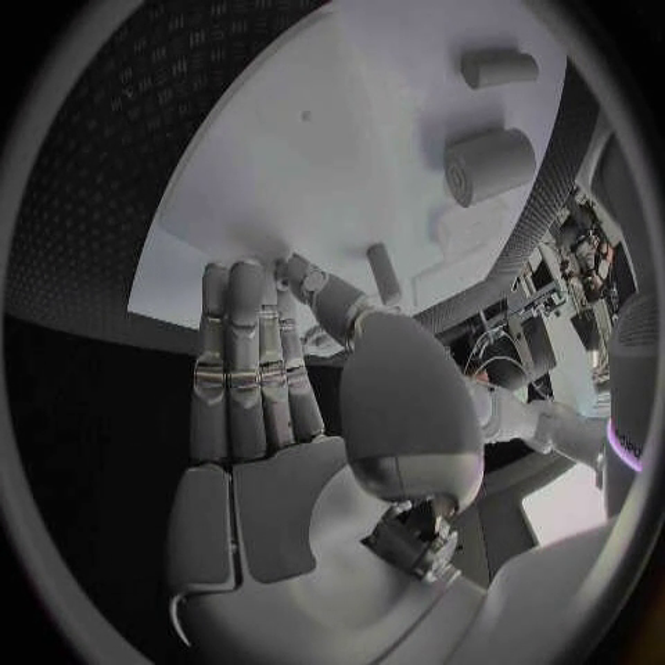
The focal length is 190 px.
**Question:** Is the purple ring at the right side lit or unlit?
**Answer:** Lit

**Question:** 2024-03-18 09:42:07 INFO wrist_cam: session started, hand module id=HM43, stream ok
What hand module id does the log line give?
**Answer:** HM43

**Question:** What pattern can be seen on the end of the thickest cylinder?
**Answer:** A spiral or rings

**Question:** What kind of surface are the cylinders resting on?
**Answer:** A pale, smooth tabletop

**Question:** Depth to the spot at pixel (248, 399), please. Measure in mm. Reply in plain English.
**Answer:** Somewhere near 87 mm.

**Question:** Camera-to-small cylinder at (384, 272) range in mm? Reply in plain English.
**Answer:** About 128 mm.

